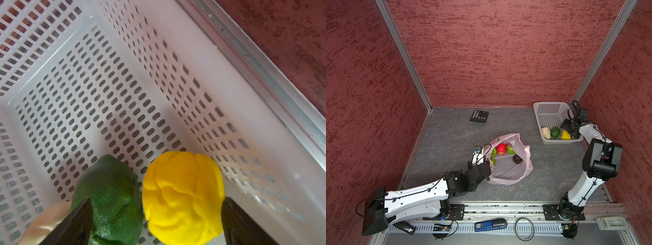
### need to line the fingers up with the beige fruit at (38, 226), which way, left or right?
Left.

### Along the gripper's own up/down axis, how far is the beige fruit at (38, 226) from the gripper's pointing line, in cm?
Down: 6.0 cm.

